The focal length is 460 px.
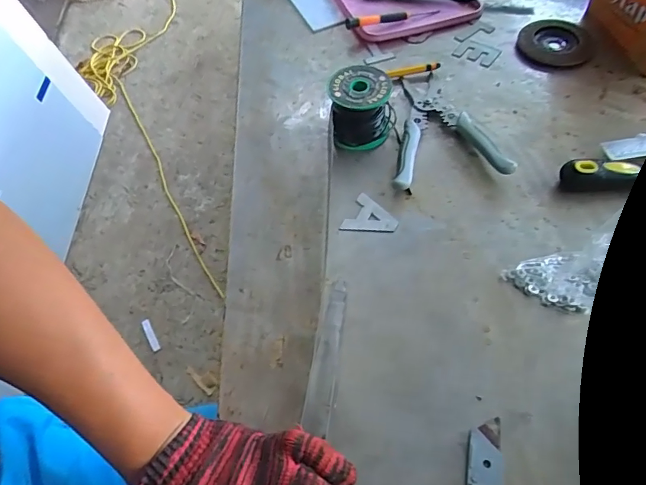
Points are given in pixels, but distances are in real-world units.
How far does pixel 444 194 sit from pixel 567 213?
126 mm

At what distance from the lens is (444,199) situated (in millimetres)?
495

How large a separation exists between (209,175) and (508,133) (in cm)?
119.4

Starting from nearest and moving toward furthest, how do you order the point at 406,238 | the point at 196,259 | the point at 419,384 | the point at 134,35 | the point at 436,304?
the point at 419,384 → the point at 436,304 → the point at 406,238 → the point at 196,259 → the point at 134,35

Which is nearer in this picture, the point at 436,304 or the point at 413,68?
the point at 436,304

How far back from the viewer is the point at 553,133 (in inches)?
21.16

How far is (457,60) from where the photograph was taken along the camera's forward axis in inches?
24.91

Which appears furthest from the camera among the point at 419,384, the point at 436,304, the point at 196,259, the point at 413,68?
the point at 196,259

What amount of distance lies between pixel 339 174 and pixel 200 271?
0.934 meters

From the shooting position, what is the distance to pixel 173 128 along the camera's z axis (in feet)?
5.633

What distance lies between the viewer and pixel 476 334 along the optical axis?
1.348ft

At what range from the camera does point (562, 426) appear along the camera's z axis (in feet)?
1.189

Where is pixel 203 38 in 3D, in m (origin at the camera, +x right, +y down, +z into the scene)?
(-0.504, -0.865, 1.945)

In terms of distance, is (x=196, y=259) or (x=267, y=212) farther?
(x=196, y=259)

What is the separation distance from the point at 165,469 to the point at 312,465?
4.07 inches

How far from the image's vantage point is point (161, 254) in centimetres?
139.0

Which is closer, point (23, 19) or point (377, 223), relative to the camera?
point (377, 223)

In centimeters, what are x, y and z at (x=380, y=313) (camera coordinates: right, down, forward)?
(5.4, 6.7, 43.0)

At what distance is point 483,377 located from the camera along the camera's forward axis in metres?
0.388

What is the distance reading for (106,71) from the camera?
6.300 feet

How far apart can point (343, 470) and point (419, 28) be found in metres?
0.598

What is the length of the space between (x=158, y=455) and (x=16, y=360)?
11.4cm

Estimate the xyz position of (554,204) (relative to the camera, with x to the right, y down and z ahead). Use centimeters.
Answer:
(24.4, -4.0, 48.5)
